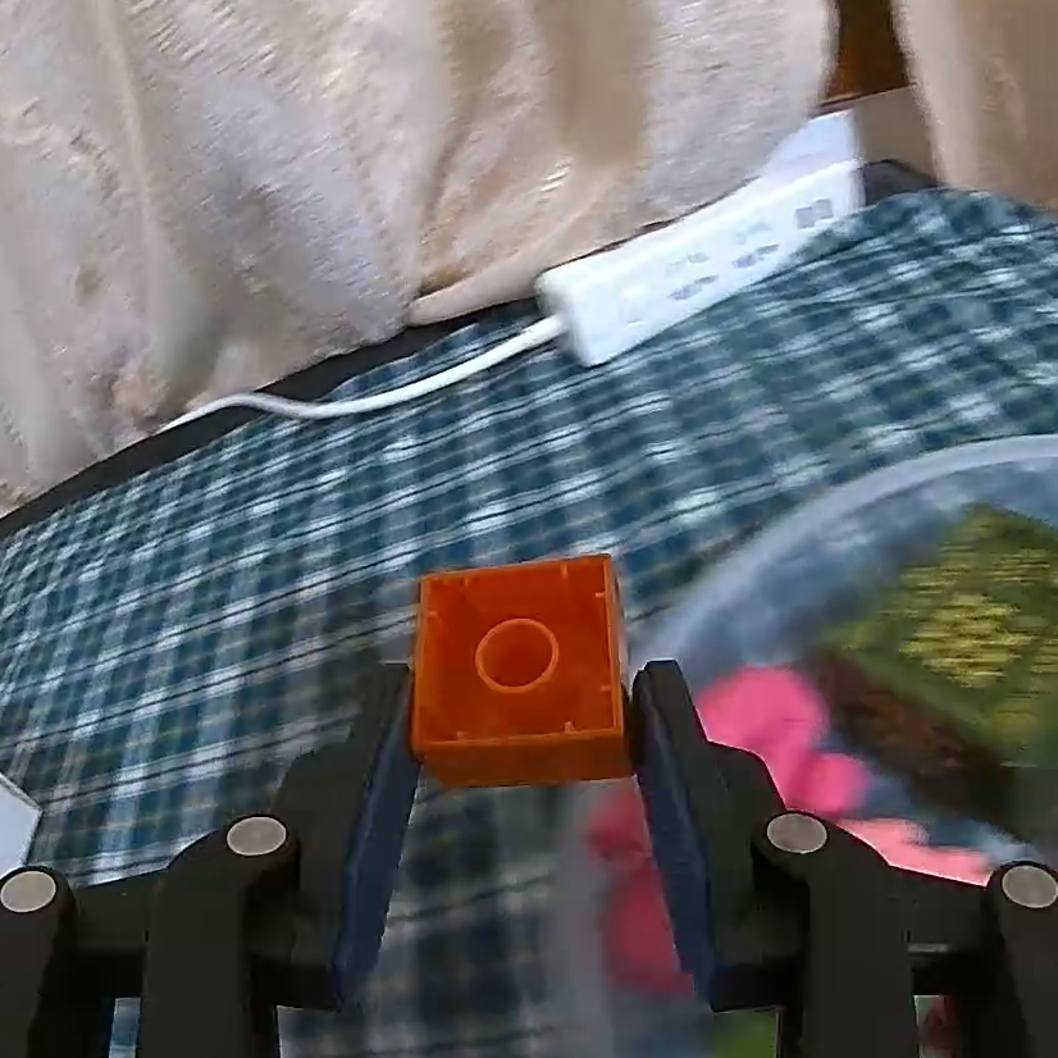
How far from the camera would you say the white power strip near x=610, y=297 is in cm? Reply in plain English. It's about 36.6 cm away.
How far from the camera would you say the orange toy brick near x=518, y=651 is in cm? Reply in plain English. It's about 11.6 cm away.
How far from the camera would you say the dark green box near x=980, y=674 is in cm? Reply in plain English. It's about 14.2 cm away.
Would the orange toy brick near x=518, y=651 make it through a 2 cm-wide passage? No
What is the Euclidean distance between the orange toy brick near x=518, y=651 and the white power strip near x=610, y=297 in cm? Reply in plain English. About 27.6 cm apart.
